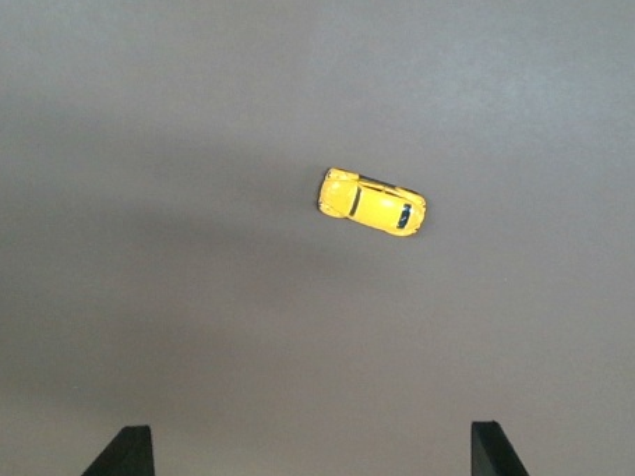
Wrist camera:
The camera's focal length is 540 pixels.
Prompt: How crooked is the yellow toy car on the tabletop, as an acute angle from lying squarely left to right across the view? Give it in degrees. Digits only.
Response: 17

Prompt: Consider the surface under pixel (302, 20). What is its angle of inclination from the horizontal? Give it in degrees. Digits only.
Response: 0

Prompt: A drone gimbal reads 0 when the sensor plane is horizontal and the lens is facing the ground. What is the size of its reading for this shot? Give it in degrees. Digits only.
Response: 15

